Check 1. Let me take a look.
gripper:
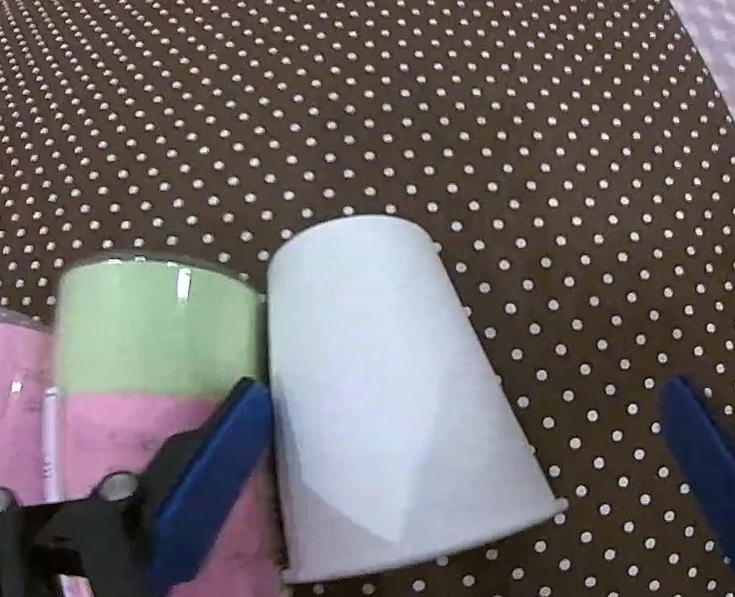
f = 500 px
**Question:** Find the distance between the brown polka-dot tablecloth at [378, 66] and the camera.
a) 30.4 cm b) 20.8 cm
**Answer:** b)

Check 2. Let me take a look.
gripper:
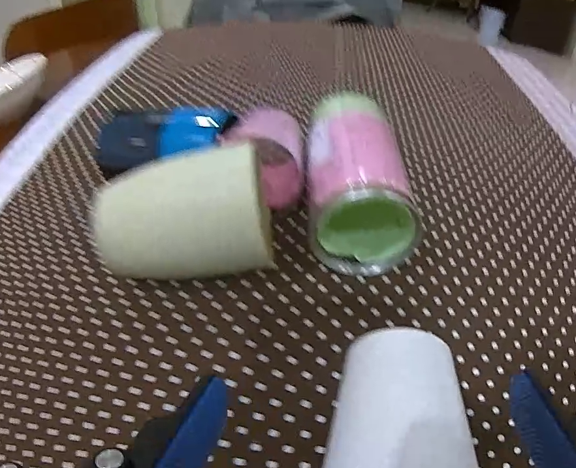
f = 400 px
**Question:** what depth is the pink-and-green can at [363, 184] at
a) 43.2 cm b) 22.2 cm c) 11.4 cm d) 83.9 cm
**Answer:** b)

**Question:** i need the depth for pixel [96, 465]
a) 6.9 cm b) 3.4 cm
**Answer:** a)

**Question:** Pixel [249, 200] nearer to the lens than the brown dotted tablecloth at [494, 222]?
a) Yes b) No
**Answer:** a)

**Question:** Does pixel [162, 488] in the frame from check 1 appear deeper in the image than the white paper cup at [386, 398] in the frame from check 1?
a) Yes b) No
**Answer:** b)

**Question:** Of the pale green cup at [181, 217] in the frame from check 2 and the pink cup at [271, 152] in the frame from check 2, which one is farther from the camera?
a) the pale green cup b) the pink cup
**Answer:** b)

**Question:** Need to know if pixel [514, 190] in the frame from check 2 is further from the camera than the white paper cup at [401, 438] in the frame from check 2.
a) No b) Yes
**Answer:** b)

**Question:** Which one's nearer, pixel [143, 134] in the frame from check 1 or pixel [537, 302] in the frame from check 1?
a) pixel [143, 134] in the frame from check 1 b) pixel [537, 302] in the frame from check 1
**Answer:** b)

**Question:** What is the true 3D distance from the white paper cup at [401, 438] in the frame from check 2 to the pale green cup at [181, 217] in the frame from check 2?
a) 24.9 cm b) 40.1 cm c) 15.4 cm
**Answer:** c)

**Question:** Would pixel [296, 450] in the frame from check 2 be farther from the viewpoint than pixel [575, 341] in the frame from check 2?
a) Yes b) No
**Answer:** b)

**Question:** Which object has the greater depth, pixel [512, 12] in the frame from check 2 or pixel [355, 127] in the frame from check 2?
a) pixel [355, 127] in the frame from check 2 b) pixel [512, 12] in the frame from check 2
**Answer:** b)

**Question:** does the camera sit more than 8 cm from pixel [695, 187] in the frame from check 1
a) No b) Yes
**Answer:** b)

